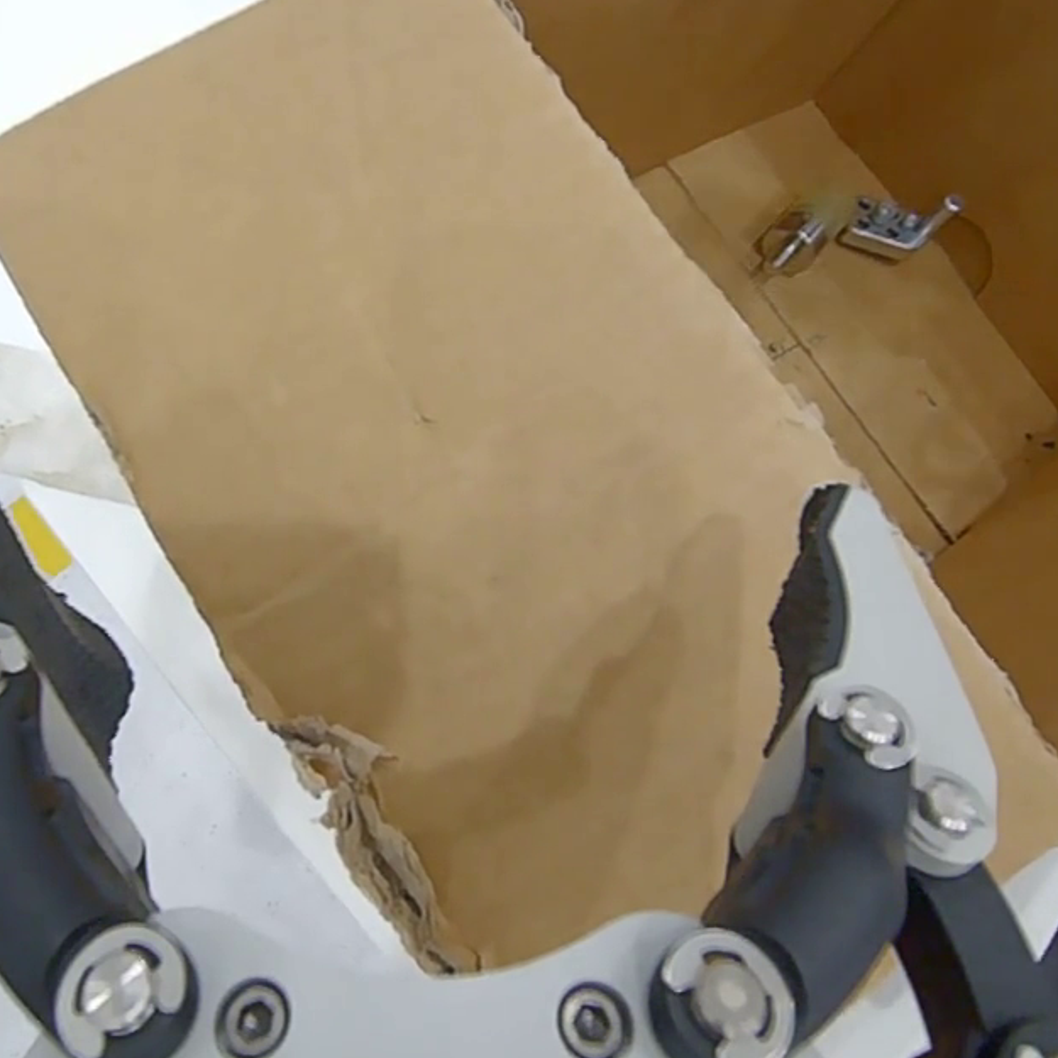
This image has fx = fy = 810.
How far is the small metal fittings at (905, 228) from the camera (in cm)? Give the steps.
True span ≈ 4.9 cm
Opposite edges: (845, 228), (943, 228)
Span in pixels = 943 - 845 = 98 px
Depth = focal length × true span / span in pixels = 810 × 4.9 / 98 = 40.5 cm
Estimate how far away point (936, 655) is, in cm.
9.3
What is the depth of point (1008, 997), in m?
0.070
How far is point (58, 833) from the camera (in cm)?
7.0
